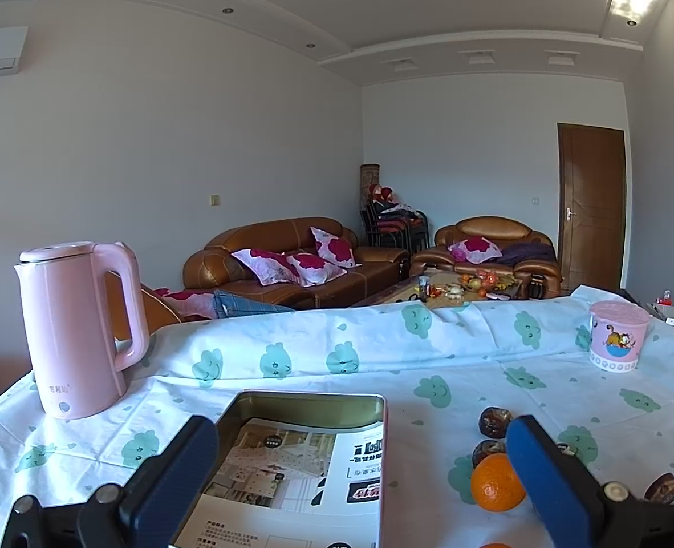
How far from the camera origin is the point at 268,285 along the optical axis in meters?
2.279

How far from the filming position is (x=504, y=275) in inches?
96.69

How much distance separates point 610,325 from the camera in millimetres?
370

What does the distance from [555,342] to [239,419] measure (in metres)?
0.464

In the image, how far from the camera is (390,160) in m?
4.522

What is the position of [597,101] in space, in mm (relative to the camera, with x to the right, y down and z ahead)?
(3090, -2270, 2998)

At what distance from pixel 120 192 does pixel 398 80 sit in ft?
12.594

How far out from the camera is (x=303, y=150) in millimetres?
3651

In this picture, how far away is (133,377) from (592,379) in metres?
0.661

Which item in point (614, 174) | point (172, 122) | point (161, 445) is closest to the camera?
point (161, 445)

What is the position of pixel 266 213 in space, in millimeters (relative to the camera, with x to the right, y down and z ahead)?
(-668, -583, 3239)

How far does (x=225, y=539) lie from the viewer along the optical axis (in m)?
0.190

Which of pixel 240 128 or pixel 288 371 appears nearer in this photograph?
pixel 288 371

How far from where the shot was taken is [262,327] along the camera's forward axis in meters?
0.489

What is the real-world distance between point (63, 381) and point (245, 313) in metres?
1.106

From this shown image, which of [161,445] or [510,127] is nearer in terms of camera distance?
[161,445]

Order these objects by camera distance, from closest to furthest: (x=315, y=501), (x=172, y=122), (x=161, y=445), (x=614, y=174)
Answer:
1. (x=315, y=501)
2. (x=161, y=445)
3. (x=172, y=122)
4. (x=614, y=174)

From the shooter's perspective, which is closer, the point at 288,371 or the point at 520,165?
the point at 288,371

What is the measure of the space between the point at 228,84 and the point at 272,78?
619 millimetres

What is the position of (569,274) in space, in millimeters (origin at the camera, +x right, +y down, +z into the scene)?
(2810, -72, 3560)

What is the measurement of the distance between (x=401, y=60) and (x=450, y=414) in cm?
433.5

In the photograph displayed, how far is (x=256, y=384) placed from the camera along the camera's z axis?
1.408ft

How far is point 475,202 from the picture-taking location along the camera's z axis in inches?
158.34
